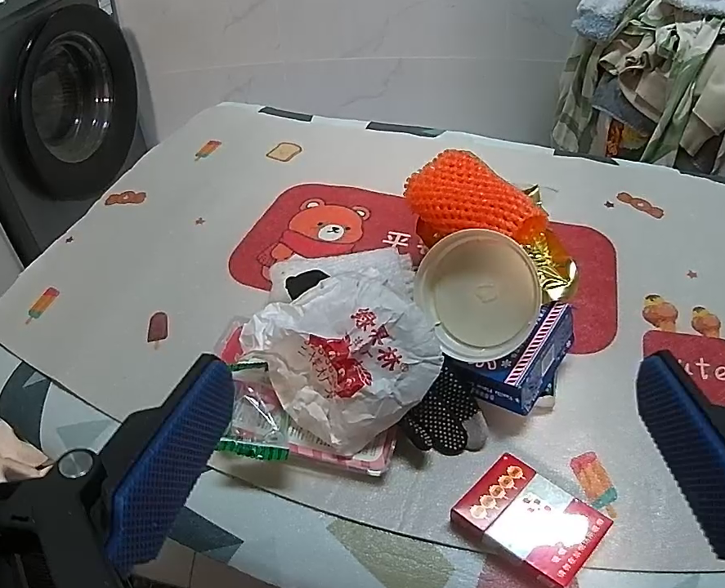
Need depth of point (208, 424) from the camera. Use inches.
4.2 inches or so.
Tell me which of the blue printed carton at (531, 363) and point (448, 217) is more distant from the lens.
Point (448, 217) is deeper.
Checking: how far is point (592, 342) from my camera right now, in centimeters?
Looks like 39.7 centimeters.
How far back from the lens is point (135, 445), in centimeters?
Roughly 8.5 centimeters from the viewpoint.
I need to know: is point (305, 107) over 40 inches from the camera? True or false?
True
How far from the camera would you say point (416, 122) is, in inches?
That's 52.5 inches.
